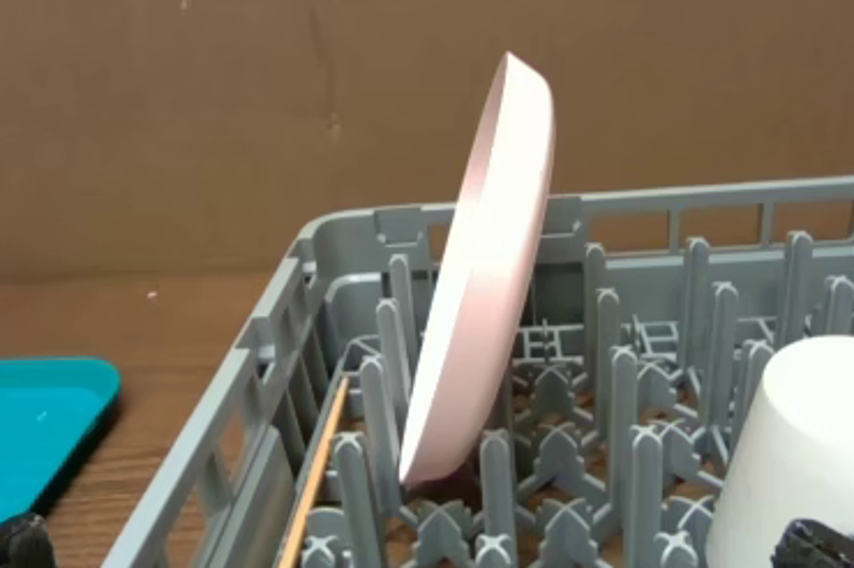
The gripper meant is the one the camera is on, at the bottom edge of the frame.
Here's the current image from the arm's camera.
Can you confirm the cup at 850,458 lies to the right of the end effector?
Yes

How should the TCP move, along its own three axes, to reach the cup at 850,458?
12.4 centimetres right / 6.1 centimetres down / 10.0 centimetres forward

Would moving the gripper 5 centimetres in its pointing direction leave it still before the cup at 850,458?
Yes

